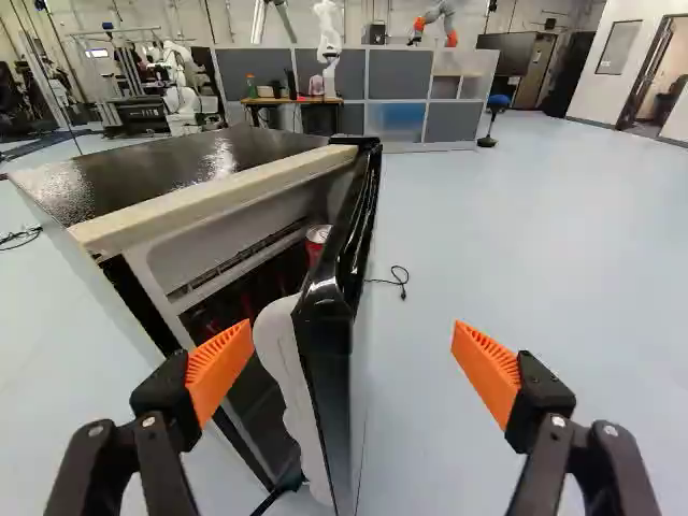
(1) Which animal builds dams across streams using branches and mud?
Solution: Beavers build dams across streams using branches and mud.
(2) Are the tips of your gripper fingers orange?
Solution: Yes, both fingertips are orange.
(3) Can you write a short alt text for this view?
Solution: A robot gripper with orange fingertips faces a small black-topped fridge in a lab with a pale floor.
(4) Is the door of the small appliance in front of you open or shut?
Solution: Partly open
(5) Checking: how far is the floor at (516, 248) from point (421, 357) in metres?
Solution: 1.18
